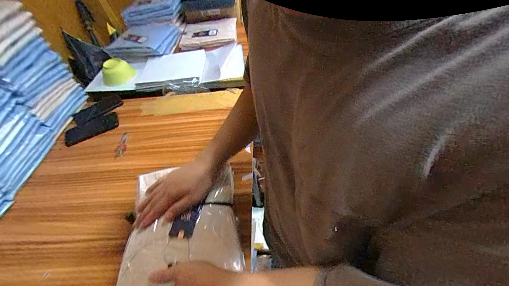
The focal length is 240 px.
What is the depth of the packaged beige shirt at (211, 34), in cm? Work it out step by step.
Opposite edges: (179, 41), (237, 32)
Real size ~ 27.6 cm
Apparent size = sqrt((237 - 179)**2 + (41 - 32)**2) = 59 px
Distance from the camera = focal length * real size / apparent size = 240 * 27.6 / 59 = 112.3 cm
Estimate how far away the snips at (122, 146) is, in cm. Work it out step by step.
Opposite edges: (127, 133), (116, 157)
Real size ~ 8.6 cm
Apparent size = sqrt((127 - 116)**2 + (157 - 133)**2) = 26 px
Distance from the camera = focal length * real size / apparent size = 240 * 8.6 / 26 = 79.4 cm
